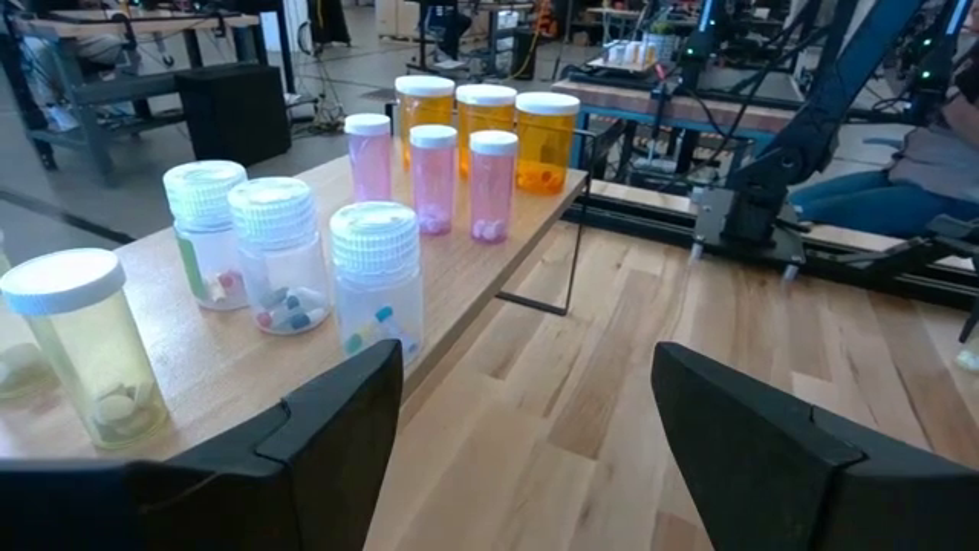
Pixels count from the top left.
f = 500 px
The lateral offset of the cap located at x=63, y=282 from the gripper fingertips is 12.7 centimeters to the left.
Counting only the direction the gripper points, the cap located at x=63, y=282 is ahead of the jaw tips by 2.8 centimeters.
